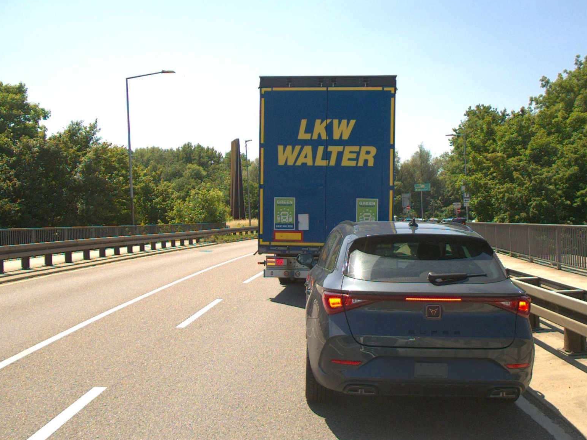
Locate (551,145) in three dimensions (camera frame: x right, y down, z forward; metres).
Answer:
(19.73, -5.45, 46.85)

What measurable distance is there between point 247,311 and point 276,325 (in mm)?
1387

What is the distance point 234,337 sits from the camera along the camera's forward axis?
7.84 m

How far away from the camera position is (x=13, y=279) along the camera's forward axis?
47.3ft

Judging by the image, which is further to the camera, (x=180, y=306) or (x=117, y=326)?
(x=180, y=306)

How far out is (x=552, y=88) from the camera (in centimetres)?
6333

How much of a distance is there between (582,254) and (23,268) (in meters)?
14.2

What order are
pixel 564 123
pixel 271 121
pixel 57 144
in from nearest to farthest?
pixel 271 121, pixel 57 144, pixel 564 123

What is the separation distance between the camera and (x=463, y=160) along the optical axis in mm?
60345

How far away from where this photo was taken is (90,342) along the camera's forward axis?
7424 mm

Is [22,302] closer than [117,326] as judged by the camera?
No

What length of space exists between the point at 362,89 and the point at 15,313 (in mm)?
6990

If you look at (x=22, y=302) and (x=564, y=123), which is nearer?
(x=22, y=302)

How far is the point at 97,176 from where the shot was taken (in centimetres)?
3271

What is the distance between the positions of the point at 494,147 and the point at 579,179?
8.81 meters

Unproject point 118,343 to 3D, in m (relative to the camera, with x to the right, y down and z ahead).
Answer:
(-2.09, 1.41, 7.38)

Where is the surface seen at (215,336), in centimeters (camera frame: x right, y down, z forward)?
(-99, 140, 782)

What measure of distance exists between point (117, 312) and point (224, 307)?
67.6 inches

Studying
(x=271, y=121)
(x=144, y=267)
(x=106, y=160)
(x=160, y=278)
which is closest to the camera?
(x=271, y=121)

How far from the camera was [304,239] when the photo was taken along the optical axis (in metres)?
11.5

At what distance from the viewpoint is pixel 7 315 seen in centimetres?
947

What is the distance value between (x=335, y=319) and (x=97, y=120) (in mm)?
34942

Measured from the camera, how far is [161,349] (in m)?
7.03
